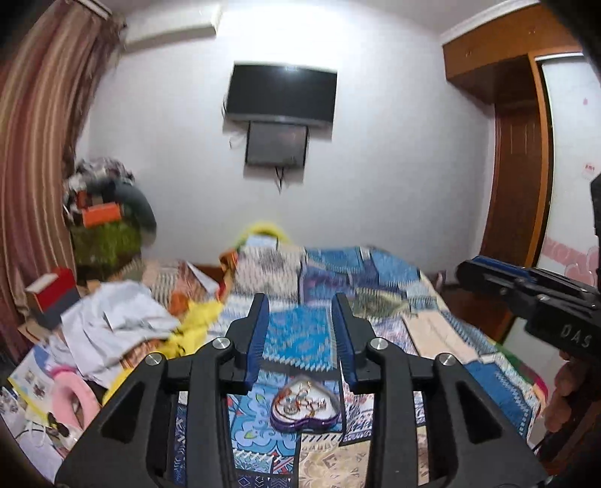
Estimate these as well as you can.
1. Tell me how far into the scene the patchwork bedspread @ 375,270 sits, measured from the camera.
The patchwork bedspread @ 375,270 sits about 36.1 in away.
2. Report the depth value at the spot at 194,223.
Somewhere near 60.8 in.
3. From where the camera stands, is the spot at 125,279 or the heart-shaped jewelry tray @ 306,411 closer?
The heart-shaped jewelry tray @ 306,411, it seems.
